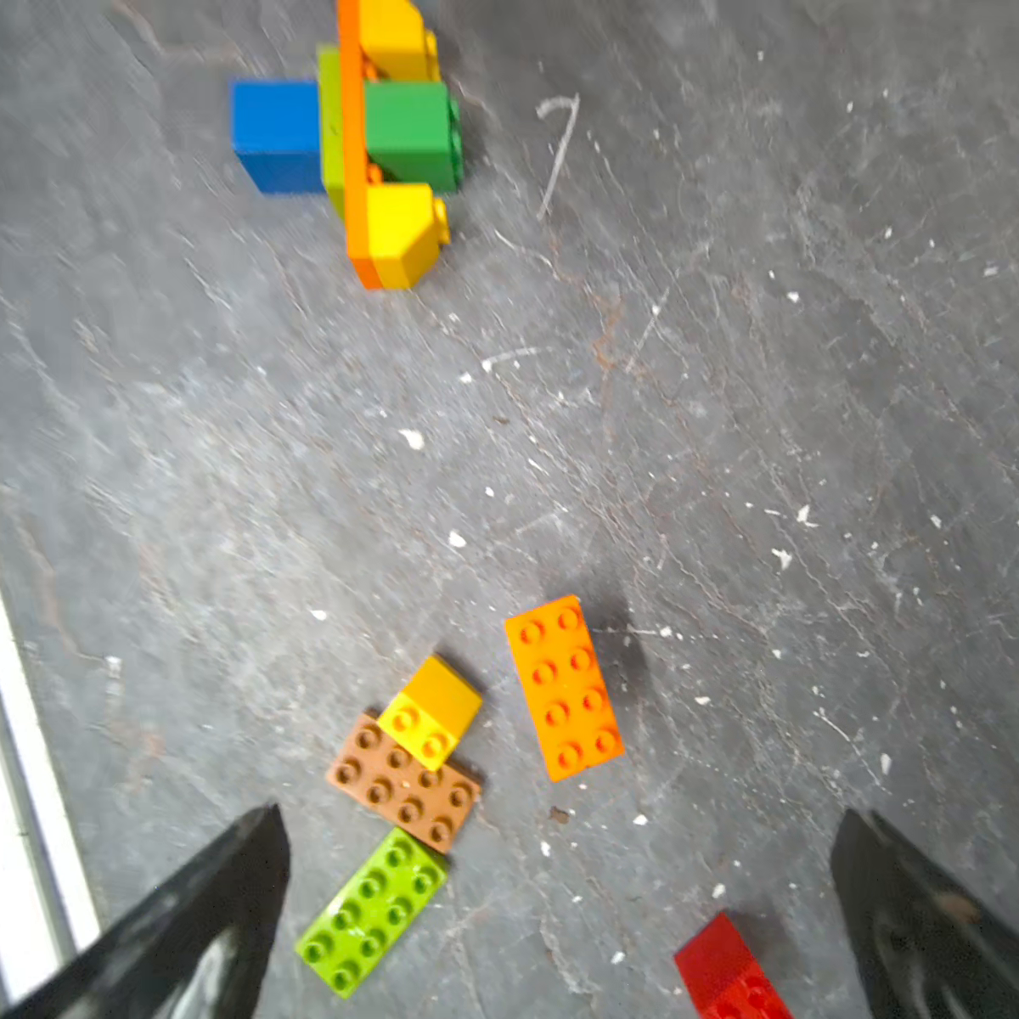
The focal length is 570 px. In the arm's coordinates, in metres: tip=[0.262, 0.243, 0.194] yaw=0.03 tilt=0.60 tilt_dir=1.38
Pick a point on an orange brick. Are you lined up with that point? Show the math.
Orange brick: pixel (563, 688)
Going straight down, the gripper lands at: (523, 686)
Error right in the image: about 0.016 m
Error up in the image: about 0.000 m
Image right, in the arm's axes = (cos(yaw), sin(yaw)) = (cos(0.03), sin(0.03)) = (1.000, 0.030)
Image up, in the arm's axes = (-sin(yaw), cos(yaw)) = (-0.030, 1.000)
Move = error right * image right + error up * image up = 0.016 * (1.000, 0.030) + 0.000 * (-0.030, 1.000) = (0.016, 0.000) m
New position = tip + move = (0.262, 0.243) + (0.016, 0.000) = (0.278, 0.243) m
Length of the move = sqrt(0.016^2 + 0.000^2) = 0.016 m
Lined up (within 0.02 m)? 0.016 < 0.02, so yes
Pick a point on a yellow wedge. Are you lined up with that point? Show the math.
Yellow wedge: pixel (429, 710)
Going straight down, the gripper lands at: (523, 686)
Error right in the image: about -0.039 m
Error up in the image: about -0.012 m
Image right, in the arm's axes = (cos(yaw), sin(yaw)) = (cos(0.03), sin(0.03)) = (1.000, 0.030)
Image up, in the arm's axes = (-sin(yaw), cos(yaw)) = (-0.030, 1.000)
Move = error right * image right + error up * image up = -0.039 * (1.000, 0.030) + (-0.012) * (-0.030, 1.000) = (-0.039, -0.013) m
New position = tip + move = (0.262, 0.243) + (-0.039, -0.013) = (0.223, 0.230) m
Length of the move = sqrt((-0.039)^2 + (-0.013)^2) = 0.041 m
Lined up (within 0.02 m)? 0.041 >= 0.02, so no
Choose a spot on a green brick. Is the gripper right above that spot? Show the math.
Green brick: pixel (407, 132)
Going straight down, the gripper lands at: (523, 686)
Error right in the image: about -0.056 m
Error up in the image: about 0.230 m
Image right, in the arm's axes = (cos(yaw), sin(yaw)) = (cos(0.03), sin(0.03)) = (1.000, 0.030)
Image up, in the arm's axes = (-sin(yaw), cos(yaw)) = (-0.030, 1.000)
Move = error right * image right + error up * image up = -0.056 * (1.000, 0.030) + 0.230 * (-0.030, 1.000) = (-0.063, 0.228) m
New position = tip + move = (0.262, 0.243) + (-0.063, 0.228) = (0.199, 0.471) m
Length of the move = sqrt((-0.063)^2 + 0.228^2) = 0.237 m
Lined up (within 0.02 m)? 0.237 >= 0.02, so no
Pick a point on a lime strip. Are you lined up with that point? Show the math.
Lime strip: pixel (331, 115)
Going straight down, the gripper lands at: (523, 686)
Error right in the image: about -0.089 m
Error up in the image: about 0.235 m
Image right, in the arm's axes = (cos(yaw), sin(yaw)) = (cos(0.03), sin(0.03)) = (1.000, 0.030)
Image up, in the arm's axes = (-sin(yaw), cos(yaw)) = (-0.030, 1.000)
Move = error right * image right + error up * image up = -0.089 * (1.000, 0.030) + 0.235 * (-0.030, 1.000) = (-0.096, 0.232) m
New position = tip + move = (0.262, 0.243) + (-0.096, 0.232) = (0.166, 0.475) m
Length of the move = sqrt((-0.096)^2 + 0.232^2) = 0.251 m
Lined up (within 0.02 m)? 0.251 >= 0.02, so no
